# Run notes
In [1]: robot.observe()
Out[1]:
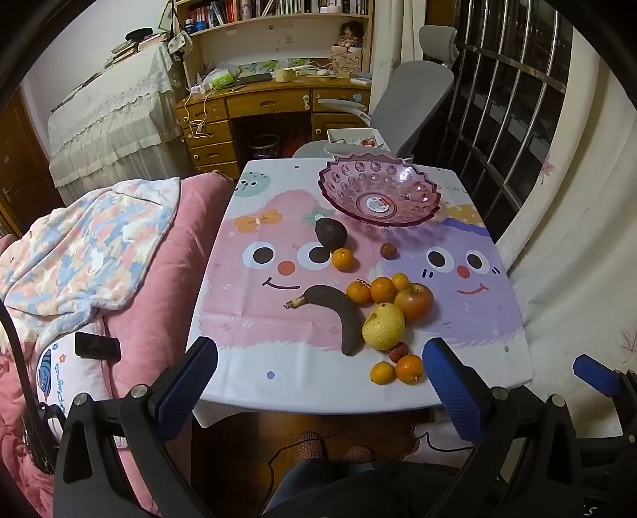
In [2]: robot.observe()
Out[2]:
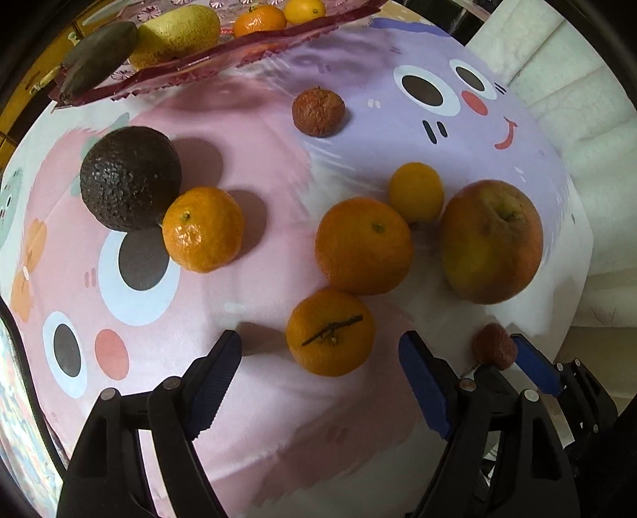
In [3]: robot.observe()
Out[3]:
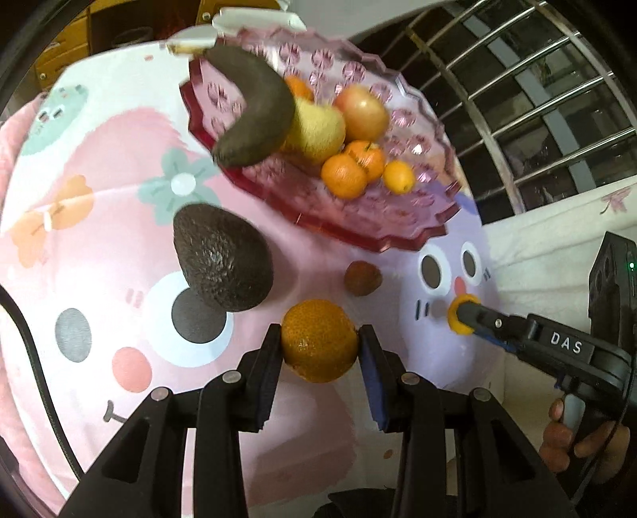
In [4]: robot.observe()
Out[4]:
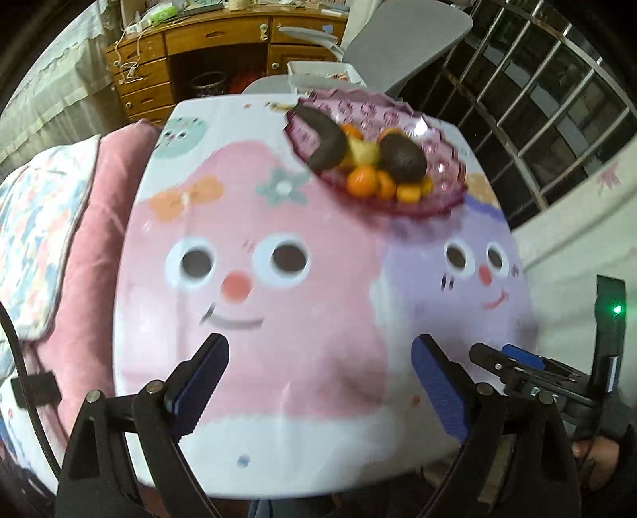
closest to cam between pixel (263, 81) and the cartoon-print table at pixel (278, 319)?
cartoon-print table at pixel (278, 319)

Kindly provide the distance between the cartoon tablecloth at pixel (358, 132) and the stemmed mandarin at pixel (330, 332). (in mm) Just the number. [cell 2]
125

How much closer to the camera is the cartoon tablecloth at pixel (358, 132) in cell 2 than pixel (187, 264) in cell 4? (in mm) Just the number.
123

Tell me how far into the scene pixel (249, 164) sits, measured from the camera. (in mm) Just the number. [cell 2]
130

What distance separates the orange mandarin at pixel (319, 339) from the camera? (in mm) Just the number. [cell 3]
99

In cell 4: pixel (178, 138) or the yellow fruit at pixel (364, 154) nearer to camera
yellow fruit at pixel (364, 154)

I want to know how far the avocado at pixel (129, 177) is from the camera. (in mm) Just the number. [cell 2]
80

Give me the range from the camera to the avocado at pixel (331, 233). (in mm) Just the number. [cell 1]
449

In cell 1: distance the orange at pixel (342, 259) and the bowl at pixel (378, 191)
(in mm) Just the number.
259

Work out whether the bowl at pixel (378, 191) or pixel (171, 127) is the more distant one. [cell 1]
pixel (171, 127)

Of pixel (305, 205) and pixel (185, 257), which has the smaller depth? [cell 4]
pixel (185, 257)

